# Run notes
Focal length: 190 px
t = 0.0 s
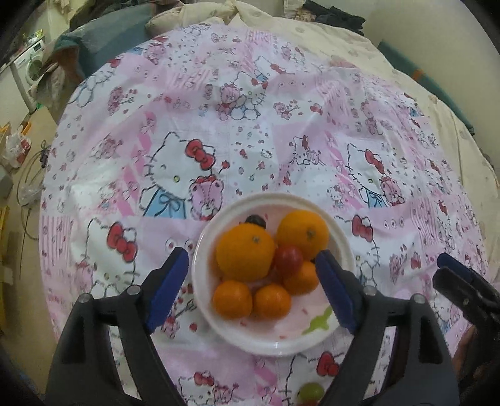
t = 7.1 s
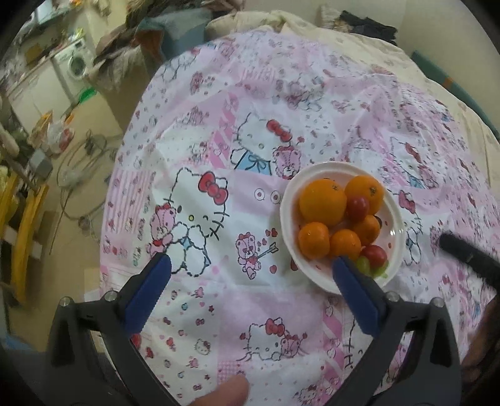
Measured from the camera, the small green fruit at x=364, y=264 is 0.19 meters away.
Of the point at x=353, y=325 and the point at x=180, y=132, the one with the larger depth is the point at x=180, y=132.
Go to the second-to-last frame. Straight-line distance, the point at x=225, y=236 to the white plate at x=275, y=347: 0.13 meters.
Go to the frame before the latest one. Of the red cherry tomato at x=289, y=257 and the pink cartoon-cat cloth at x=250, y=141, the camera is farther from the pink cartoon-cat cloth.
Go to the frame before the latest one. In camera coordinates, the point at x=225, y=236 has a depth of 0.19 meters.
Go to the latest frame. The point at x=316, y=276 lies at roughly 0.19 meters from the camera.
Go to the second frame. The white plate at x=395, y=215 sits 0.24 meters from the camera.
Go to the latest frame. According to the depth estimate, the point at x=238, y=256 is 0.21 meters from the camera.
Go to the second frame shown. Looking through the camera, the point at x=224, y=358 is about 0.15 meters away.
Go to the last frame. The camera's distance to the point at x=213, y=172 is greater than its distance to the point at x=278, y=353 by 0.09 meters.
